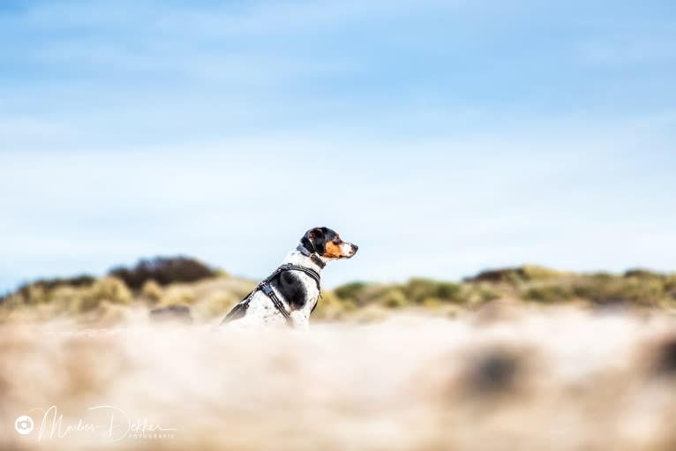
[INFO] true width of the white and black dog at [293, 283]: 19 centimeters
